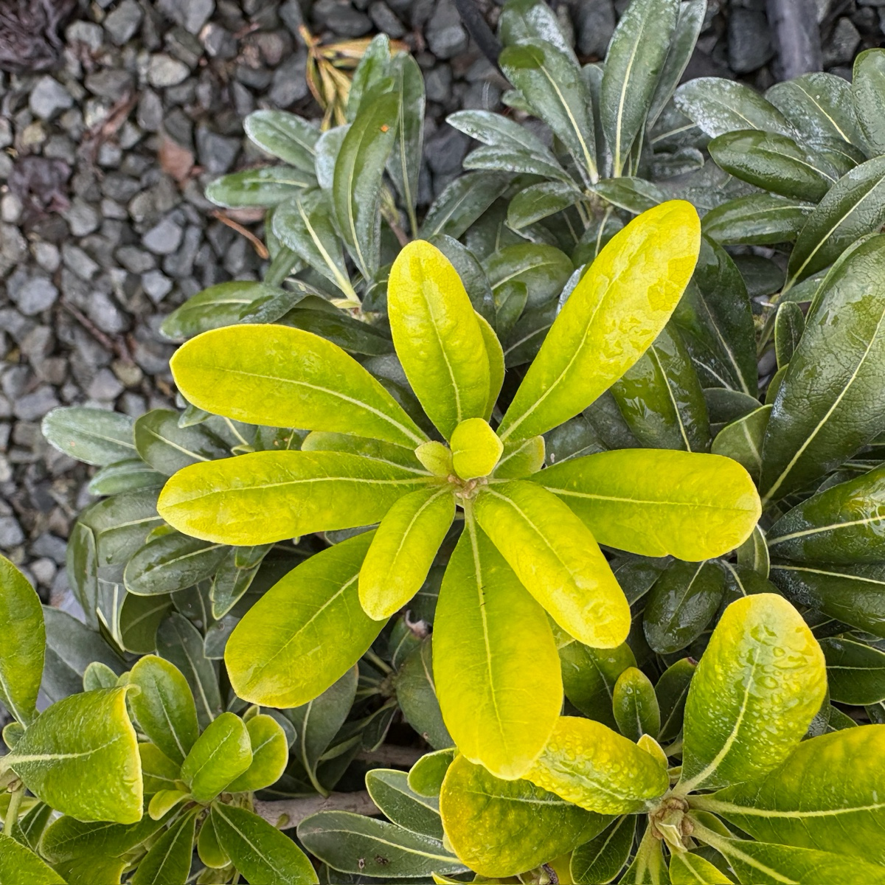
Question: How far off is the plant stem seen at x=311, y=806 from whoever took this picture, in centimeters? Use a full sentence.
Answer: The distance from the camera to the plant stem seen at x=311, y=806 is 35 cm.

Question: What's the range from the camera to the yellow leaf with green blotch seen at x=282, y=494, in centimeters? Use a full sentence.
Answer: The camera sees the yellow leaf with green blotch seen at x=282, y=494 at a depth of 25 cm.

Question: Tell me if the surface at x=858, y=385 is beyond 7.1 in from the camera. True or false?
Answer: true

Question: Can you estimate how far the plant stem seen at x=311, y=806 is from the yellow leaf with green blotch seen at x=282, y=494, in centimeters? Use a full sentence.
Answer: The real-world distance between the yellow leaf with green blotch seen at x=282, y=494 and the plant stem seen at x=311, y=806 is approximately 15 cm.

